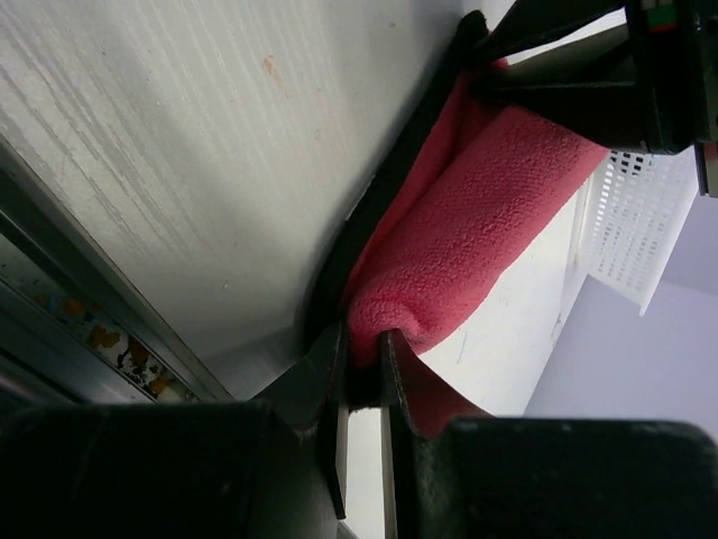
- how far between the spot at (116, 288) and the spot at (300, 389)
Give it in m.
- The actual distance between the spot at (116, 288) and the spot at (300, 389) is close to 0.043 metres.
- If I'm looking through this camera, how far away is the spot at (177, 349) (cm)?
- The spot at (177, 349) has a depth from the camera of 10.7 centimetres.
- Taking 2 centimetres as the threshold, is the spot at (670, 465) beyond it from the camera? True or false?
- true
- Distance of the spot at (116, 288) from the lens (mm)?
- The estimated depth of the spot at (116, 288) from the camera is 90 millimetres.
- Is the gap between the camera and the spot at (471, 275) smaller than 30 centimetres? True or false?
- true
